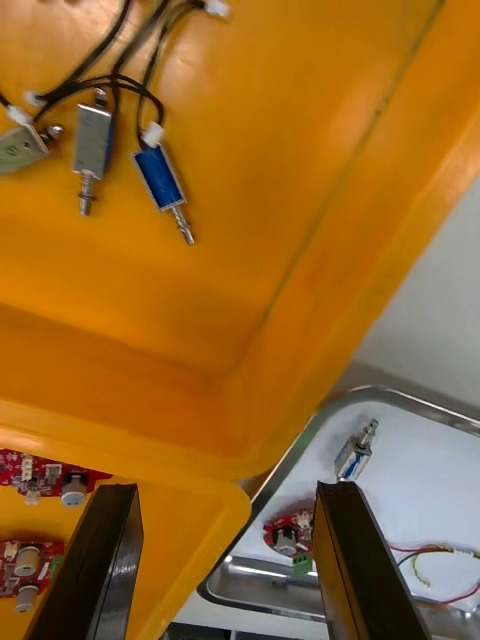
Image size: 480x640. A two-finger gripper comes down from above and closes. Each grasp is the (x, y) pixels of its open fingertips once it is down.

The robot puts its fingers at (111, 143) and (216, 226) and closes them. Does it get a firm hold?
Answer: No

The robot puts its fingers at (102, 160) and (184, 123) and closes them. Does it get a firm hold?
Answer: No

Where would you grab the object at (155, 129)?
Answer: [[128, 199], [203, 176]]

